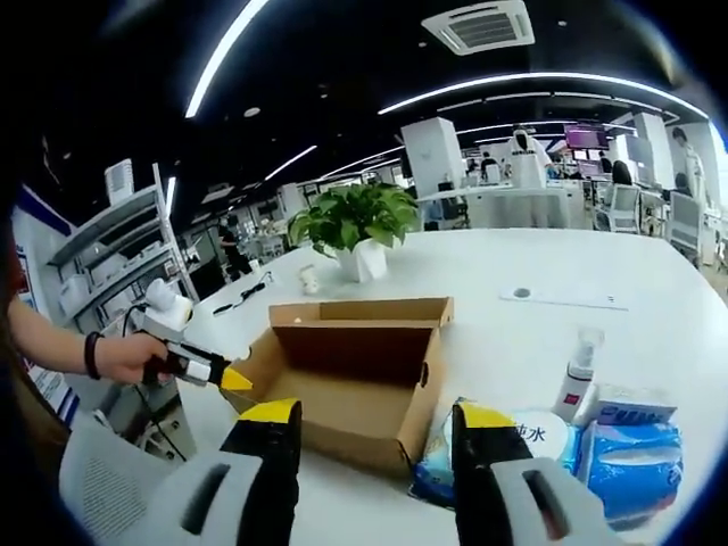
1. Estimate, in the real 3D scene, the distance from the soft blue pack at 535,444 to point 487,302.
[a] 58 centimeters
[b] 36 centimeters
b
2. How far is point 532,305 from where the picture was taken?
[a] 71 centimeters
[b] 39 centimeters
b
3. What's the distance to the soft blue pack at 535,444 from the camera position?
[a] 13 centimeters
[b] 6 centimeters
a
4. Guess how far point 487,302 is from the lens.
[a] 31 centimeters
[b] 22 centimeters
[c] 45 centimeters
c
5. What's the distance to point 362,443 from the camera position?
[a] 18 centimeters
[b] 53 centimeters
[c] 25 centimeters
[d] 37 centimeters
a
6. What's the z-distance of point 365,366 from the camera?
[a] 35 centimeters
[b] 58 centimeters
a
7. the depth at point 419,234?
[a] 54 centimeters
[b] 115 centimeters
b
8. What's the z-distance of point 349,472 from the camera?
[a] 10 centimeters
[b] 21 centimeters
b
